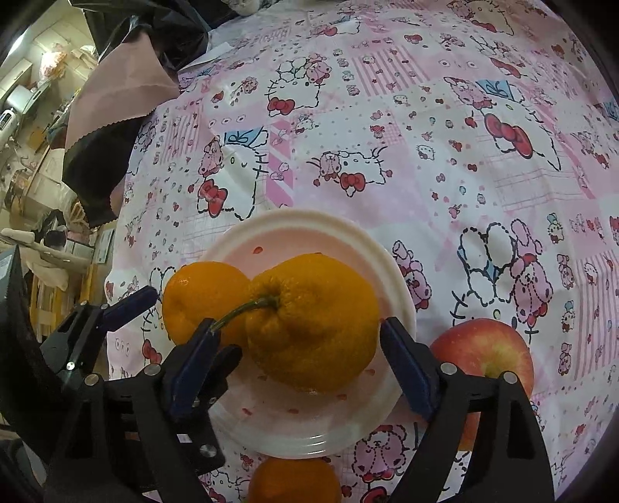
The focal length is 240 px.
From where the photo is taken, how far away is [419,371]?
0.072 m

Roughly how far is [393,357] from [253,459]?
17.7cm

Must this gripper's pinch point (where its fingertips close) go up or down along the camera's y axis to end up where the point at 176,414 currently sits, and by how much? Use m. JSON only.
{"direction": "down", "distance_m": 0.018}

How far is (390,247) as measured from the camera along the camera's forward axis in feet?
0.555

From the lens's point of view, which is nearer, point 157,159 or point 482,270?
point 482,270

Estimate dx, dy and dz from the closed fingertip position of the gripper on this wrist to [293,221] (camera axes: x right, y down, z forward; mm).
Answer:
(-6, -65, 63)

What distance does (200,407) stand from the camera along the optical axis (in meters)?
0.092

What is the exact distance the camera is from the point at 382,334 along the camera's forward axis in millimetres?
111

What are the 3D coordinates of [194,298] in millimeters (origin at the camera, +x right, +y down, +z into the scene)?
(-70, 27, 145)

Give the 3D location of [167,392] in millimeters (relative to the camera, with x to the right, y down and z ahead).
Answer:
(-46, 47, 63)

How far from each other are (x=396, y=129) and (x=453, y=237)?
0.121 m

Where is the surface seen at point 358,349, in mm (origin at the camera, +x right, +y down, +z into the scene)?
(29, 46, 110)

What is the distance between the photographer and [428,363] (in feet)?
0.245

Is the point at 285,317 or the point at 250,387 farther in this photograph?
the point at 250,387

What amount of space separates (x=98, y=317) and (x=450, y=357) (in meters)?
0.229

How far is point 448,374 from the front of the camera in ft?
0.219

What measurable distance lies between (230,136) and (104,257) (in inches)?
65.58

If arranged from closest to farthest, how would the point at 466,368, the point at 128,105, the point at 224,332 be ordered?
the point at 466,368 < the point at 224,332 < the point at 128,105

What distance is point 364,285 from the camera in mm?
125

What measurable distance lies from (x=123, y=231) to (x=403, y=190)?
411 millimetres

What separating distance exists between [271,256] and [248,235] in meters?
0.027

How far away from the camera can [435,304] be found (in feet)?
0.493

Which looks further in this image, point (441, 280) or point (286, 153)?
point (286, 153)

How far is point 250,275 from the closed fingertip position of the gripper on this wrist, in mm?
96

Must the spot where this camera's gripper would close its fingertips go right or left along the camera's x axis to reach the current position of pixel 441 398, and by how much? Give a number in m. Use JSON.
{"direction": "right", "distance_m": 0.046}

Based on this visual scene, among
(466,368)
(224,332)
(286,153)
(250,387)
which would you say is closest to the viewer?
(466,368)

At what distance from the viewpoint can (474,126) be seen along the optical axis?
0.155 metres
